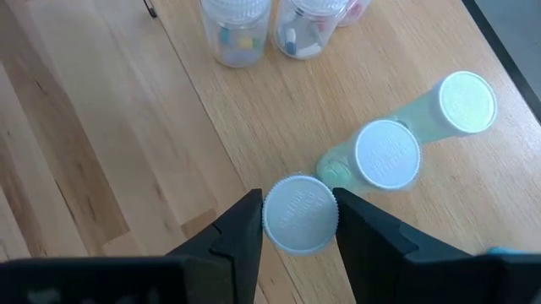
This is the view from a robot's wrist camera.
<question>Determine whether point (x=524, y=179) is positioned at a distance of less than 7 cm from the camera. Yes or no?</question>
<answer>no</answer>
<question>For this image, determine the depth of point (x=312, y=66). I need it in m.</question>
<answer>approximately 0.171 m</answer>
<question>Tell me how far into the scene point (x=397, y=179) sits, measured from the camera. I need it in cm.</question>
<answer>approximately 10.0 cm</answer>
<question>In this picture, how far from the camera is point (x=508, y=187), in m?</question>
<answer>approximately 0.175 m</answer>
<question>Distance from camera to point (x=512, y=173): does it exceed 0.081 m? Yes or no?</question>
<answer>yes</answer>
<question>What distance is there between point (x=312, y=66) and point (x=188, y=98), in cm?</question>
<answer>approximately 18.0 cm</answer>
